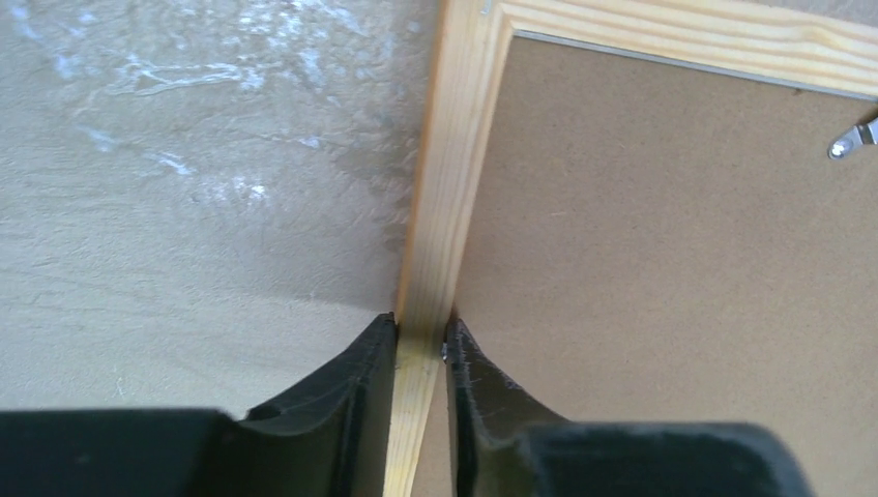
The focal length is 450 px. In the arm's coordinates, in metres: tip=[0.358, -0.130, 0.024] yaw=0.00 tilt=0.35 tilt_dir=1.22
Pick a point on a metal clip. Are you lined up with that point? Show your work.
Metal clip: at (846, 145)
Where the gripper would land: (421, 324)
Offset right in the picture: about 0.127 m
Offset up in the picture: about 0.058 m
Picture right, in the arm's axes = (cos(yaw), sin(yaw)) = (cos(0.00), sin(0.00)) = (1.000, 0.000)
Picture up, in the arm's axes = (-sin(yaw), cos(yaw)) = (0.000, 1.000)
Move = offset right * picture right + offset up * picture up = 0.127 * (1.000, 0.000) + 0.058 * (0.000, 1.000) = (0.127, 0.058) m
Target = tip + move = (0.358, -0.130) + (0.127, 0.058) = (0.485, -0.072) m
Length of the move = sqrt(0.127^2 + 0.058^2) = 0.140 m
Lined up (within 0.02 m)? 0.140 >= 0.02, so no
